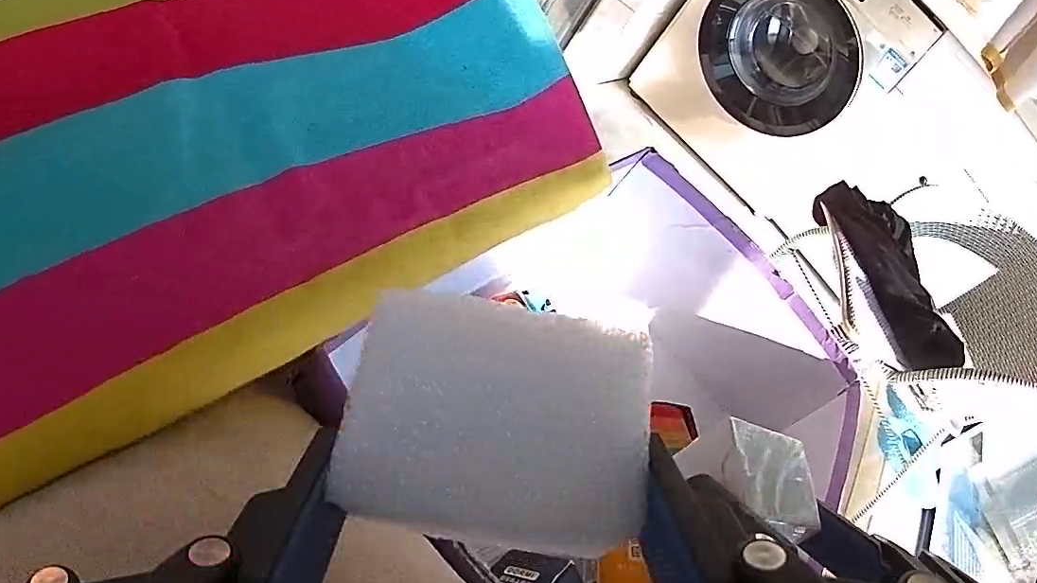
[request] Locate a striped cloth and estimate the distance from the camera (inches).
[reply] (132, 97), 7.2 in
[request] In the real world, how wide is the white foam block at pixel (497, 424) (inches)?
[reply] Looks like 2.2 in.
